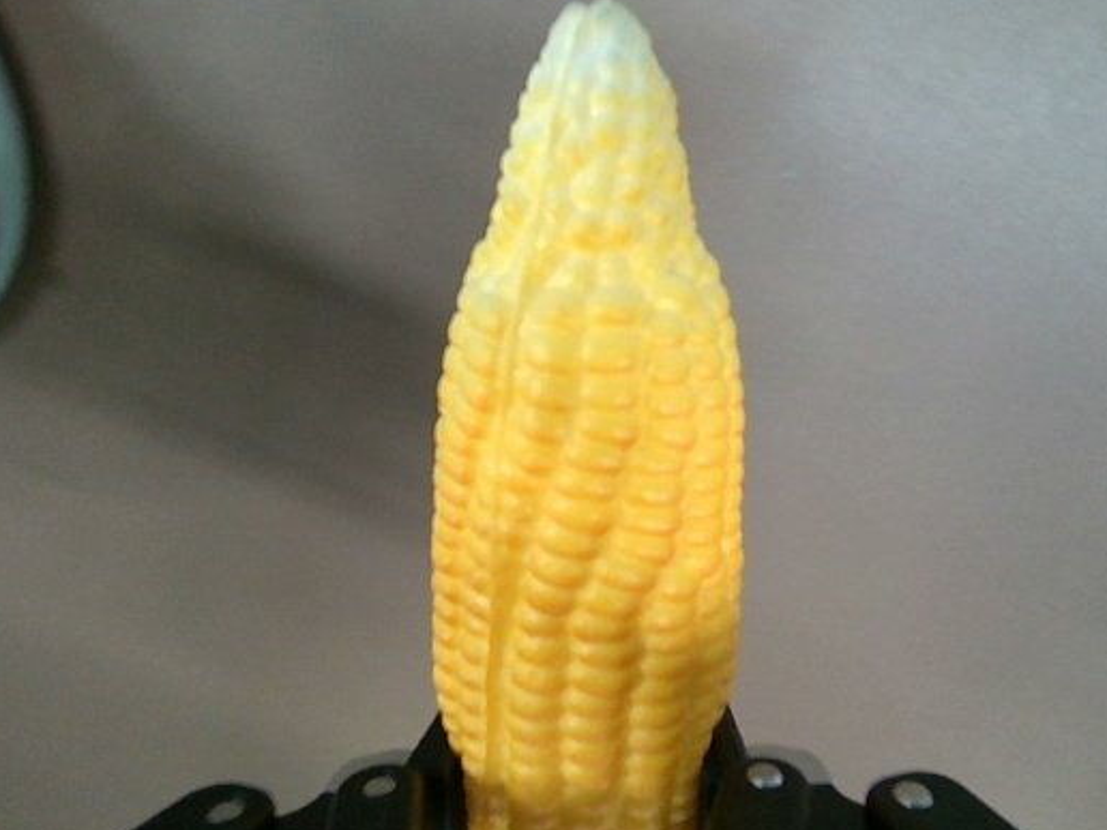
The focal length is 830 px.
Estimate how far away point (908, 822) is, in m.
0.103
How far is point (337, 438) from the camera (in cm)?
41.4
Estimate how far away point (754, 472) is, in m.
0.395
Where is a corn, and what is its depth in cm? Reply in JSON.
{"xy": [586, 526], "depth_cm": 9.8}
